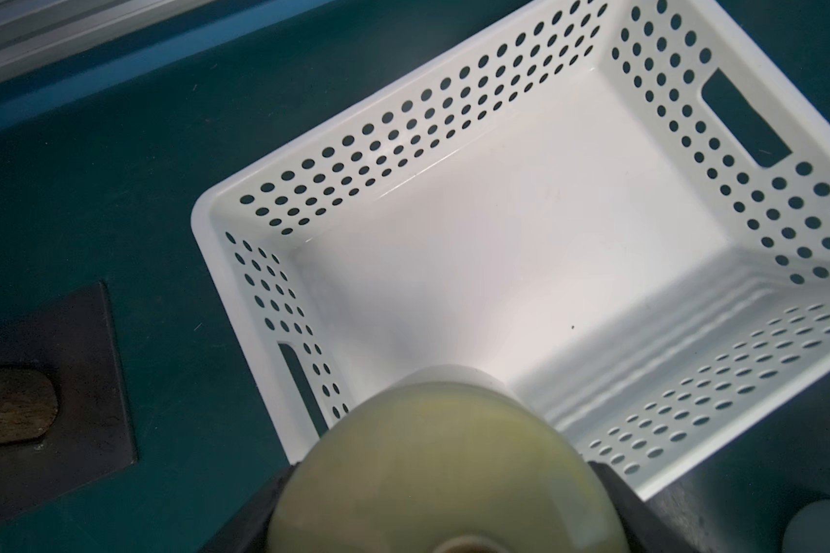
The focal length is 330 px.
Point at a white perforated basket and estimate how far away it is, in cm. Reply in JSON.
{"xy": [531, 219], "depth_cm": 26.2}
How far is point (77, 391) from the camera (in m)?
0.254
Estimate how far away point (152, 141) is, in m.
0.299
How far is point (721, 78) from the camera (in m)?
0.276
